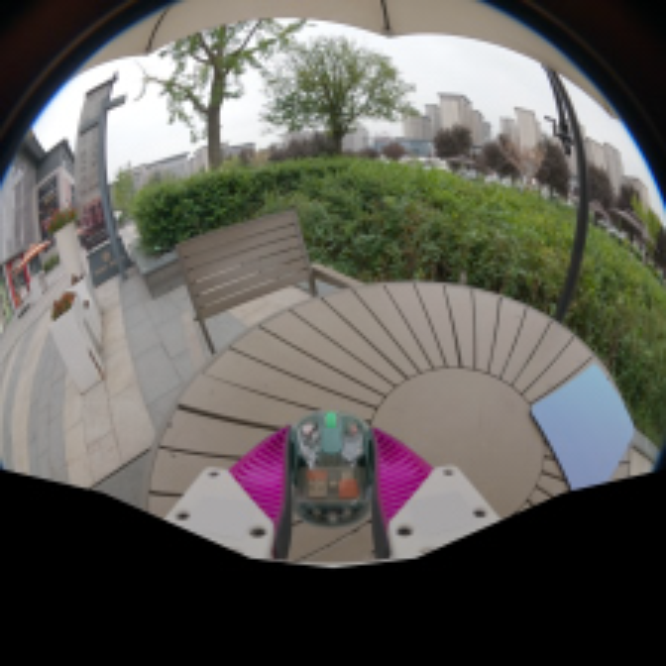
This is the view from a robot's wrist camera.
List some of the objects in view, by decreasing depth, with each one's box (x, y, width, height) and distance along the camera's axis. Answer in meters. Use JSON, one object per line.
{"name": "green tree", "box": [434, 125, 39, 33], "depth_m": 4.208}
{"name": "brown slatted chair", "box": [175, 211, 143, 143], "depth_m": 0.852}

